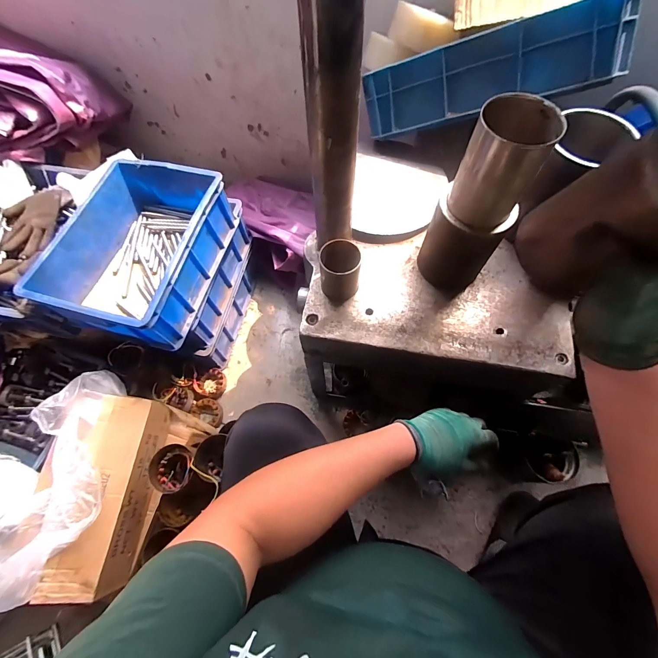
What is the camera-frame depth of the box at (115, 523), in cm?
70.3
